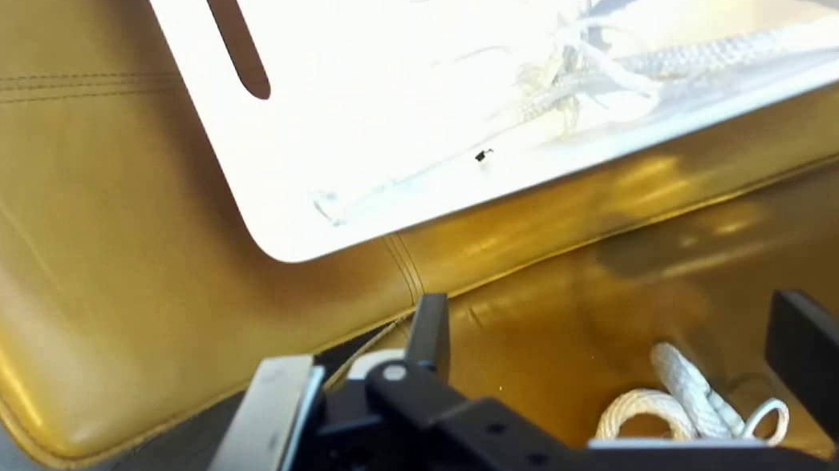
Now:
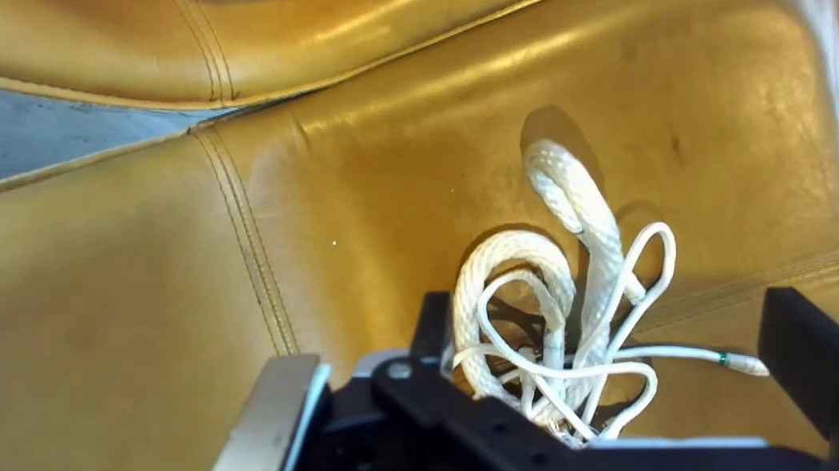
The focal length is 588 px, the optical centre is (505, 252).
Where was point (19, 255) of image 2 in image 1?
out of view
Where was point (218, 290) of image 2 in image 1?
hidden
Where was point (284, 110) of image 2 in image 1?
[460, 297]
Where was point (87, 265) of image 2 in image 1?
hidden
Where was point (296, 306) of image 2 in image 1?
hidden
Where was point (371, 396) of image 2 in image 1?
on the gripper
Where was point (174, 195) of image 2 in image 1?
hidden
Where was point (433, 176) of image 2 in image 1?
[576, 346]
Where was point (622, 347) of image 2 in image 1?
out of view
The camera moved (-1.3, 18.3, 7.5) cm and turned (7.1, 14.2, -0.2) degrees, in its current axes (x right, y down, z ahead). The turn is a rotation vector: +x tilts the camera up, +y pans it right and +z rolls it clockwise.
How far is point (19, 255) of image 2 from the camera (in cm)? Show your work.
Match in image 1: out of view, so can't triangulate
Depth: about 23.8 cm
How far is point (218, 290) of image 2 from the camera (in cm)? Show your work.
Match in image 1: hidden, so can't triangulate
Depth: about 34.3 cm
